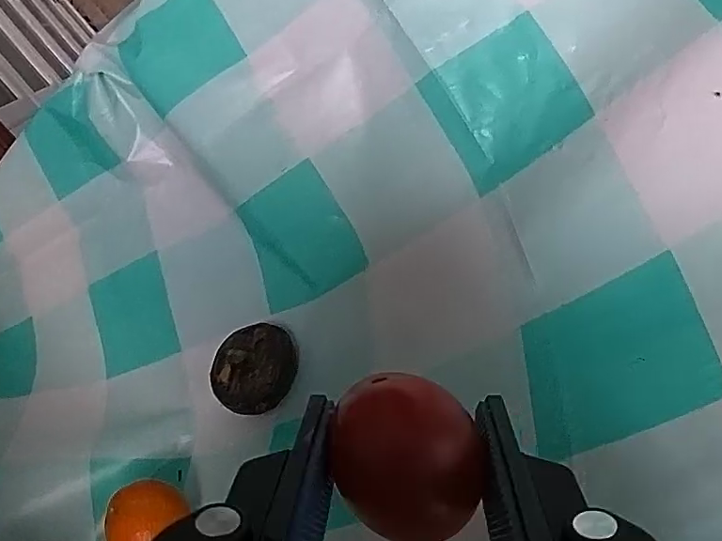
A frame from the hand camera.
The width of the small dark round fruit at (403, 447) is 3.0 centimeters.
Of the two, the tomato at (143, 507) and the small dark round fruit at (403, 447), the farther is the tomato.
